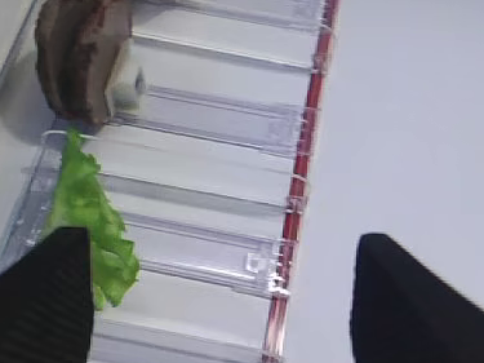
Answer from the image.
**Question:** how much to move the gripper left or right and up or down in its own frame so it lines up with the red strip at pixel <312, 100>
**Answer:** 6.4 cm to the right and 8.2 cm down.

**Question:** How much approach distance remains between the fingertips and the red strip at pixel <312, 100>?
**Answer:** ~34.1 cm.

